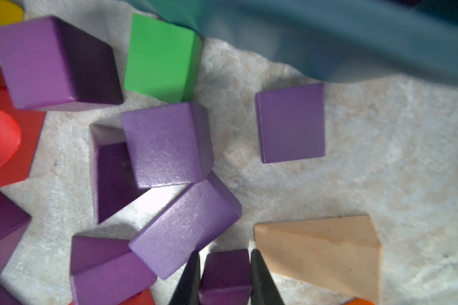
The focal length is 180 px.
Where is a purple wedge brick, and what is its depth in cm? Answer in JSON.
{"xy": [204, 211], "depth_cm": 8.8}
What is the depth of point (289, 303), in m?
0.112
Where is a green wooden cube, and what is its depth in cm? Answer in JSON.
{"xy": [165, 45], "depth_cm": 7.3}
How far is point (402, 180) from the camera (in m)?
0.088
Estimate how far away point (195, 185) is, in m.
0.085
